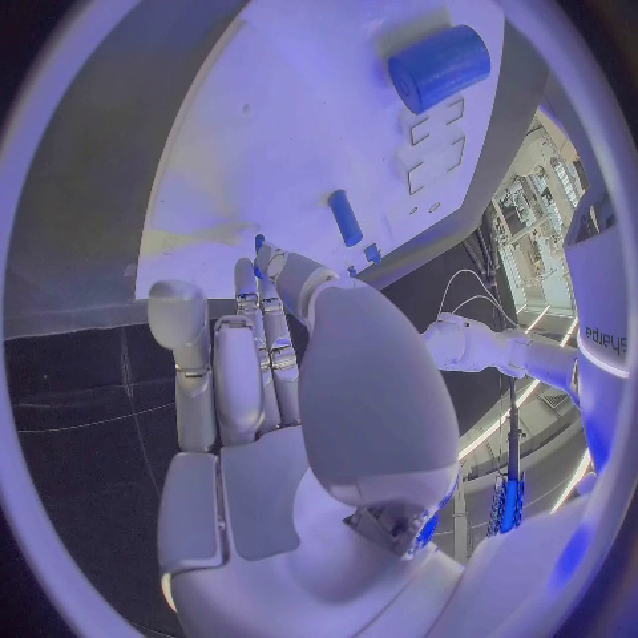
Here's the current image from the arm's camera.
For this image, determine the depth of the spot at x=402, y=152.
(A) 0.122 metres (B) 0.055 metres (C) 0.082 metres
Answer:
A
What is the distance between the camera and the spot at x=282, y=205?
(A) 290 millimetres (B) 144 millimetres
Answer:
B
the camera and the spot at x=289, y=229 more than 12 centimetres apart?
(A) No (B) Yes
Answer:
B
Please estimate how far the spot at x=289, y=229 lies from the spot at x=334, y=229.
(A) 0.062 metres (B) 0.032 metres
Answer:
A
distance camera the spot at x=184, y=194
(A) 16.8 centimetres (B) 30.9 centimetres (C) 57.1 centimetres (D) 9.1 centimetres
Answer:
D
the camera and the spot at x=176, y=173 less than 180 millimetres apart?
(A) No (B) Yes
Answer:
B
